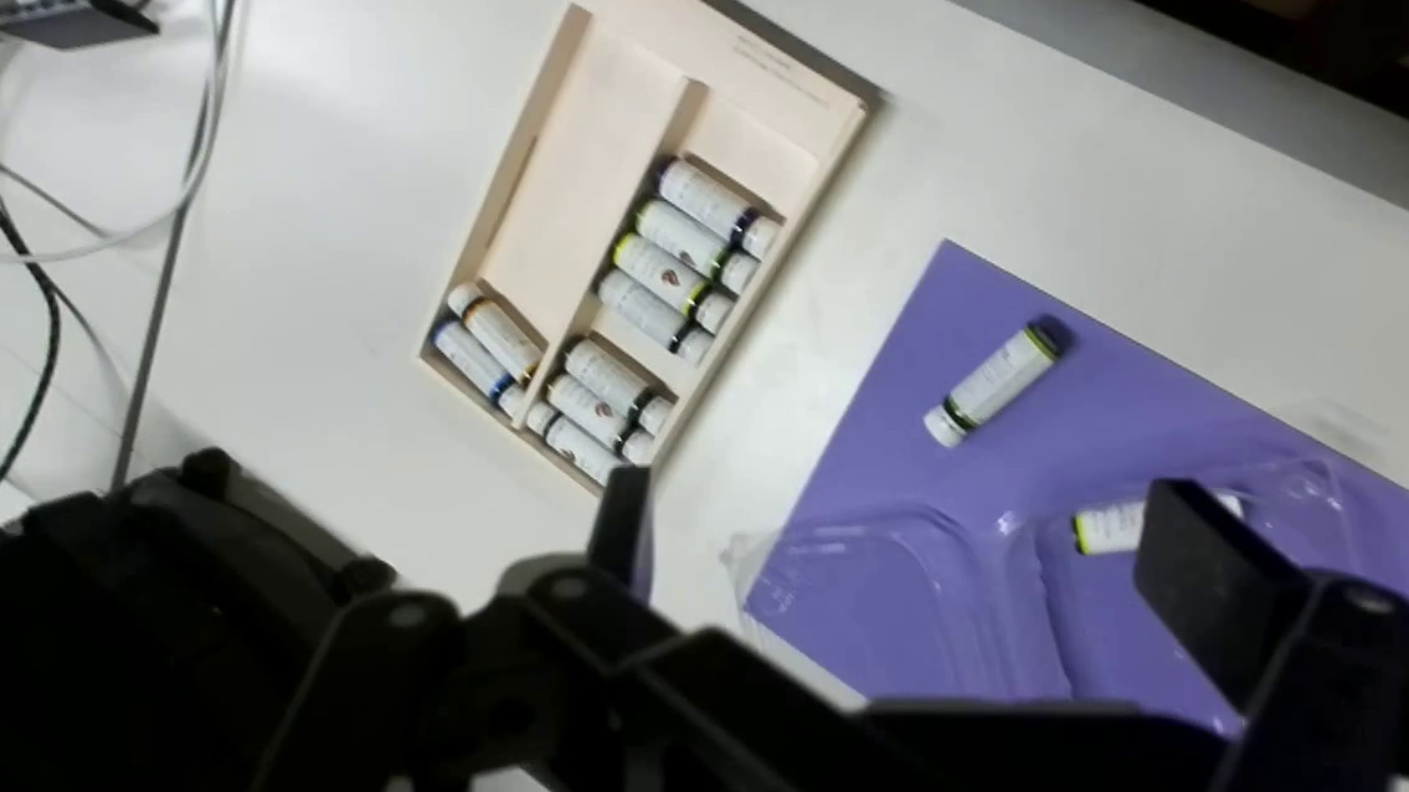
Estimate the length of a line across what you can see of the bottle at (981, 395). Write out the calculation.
True size ≈ 8.1 cm
Opposite edges: (934, 437), (1051, 334)
Apparent size = √((1051 - 934)² + (437 - 334)²) = 156 px
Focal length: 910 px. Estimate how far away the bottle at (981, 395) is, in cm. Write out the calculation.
Distance = focal length × true size / apparent size = 910 × 8.1 / 156 = 47.2 cm
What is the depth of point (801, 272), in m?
0.528
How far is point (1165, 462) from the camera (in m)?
0.469
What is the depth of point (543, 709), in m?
0.115
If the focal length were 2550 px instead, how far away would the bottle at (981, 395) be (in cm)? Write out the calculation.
Distance = focal length × true size / apparent size = 2550 × 8.1 / 156 = 132.4 cm
